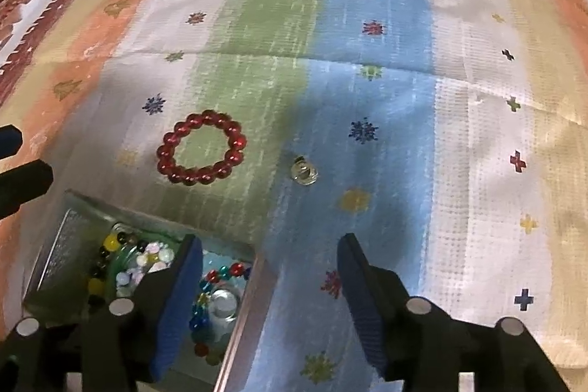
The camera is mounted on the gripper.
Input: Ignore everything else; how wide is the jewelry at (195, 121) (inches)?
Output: 2.8
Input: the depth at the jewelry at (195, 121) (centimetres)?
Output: 27.9
